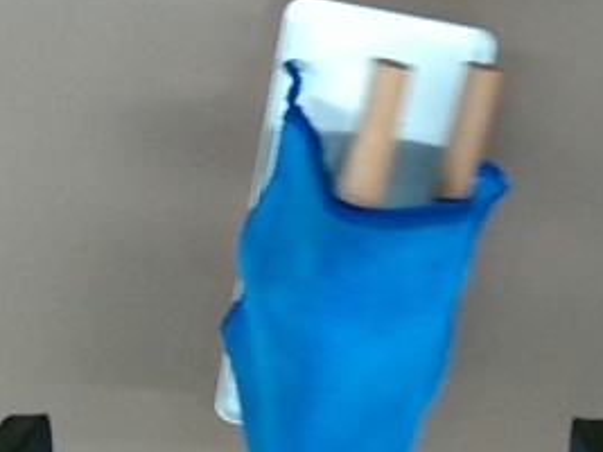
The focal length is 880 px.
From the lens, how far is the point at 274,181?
0.389 m

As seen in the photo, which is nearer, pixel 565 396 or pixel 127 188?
pixel 127 188

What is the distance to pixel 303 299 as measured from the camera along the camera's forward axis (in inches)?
14.01

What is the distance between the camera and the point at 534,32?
0.441m

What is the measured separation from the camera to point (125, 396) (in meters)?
0.509

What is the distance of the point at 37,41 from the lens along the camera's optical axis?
17.15 inches

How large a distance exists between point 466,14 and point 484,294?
0.159m

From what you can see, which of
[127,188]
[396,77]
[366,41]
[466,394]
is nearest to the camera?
[396,77]

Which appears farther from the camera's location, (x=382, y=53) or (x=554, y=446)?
(x=554, y=446)

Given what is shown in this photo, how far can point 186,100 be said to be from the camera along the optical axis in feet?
1.472

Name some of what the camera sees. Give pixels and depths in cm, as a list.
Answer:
- rods (371, 132): 31.8 cm

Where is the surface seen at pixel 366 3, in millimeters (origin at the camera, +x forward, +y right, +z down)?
(433, 33, -112)

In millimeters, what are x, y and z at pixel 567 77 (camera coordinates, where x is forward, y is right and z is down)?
(451, 142, -78)

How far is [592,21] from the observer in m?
0.440

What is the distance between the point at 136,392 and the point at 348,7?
0.801 ft

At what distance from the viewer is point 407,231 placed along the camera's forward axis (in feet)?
1.098

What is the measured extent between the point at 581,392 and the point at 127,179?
29.0cm

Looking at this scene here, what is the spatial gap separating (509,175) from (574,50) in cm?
7.5
